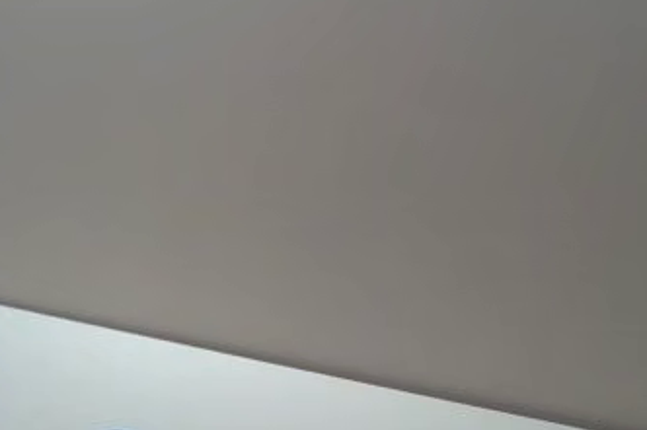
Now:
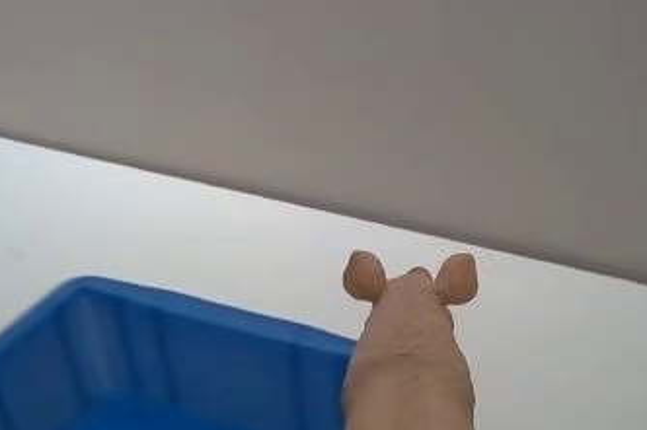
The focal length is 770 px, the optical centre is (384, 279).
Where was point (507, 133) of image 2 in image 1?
[469, 302]
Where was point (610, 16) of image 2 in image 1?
[547, 208]
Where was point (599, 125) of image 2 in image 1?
[545, 295]
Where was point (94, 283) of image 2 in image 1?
out of view
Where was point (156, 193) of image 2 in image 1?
[164, 357]
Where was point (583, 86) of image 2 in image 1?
[530, 263]
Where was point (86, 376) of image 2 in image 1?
out of view
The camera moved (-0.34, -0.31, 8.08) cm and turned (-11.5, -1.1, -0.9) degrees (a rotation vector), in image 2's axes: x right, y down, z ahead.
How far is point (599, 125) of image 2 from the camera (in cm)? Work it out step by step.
Same point in image 1: (545, 295)
Lens distortion: small
With the camera's turn undone = (545, 295) rotated by (11.5, 1.1, 0.9) degrees = (564, 141)
Parallax in x = 564 − 599 = -35 px
Pixels from centre = 564 − 384 = 180 px
Depth = (focal length × move right − pixels from centre × move ahead) / parallax = (770 × (-0.34) − 180 × 8.08) / (-35) = (-261.8 − 1454.4) / (-35) = -1716.2 / (-35) = 49.0 cm
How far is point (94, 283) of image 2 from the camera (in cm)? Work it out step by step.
Same point in image 1: out of view, so can't triangulate
Depth by eye ≈ 37.9 cm
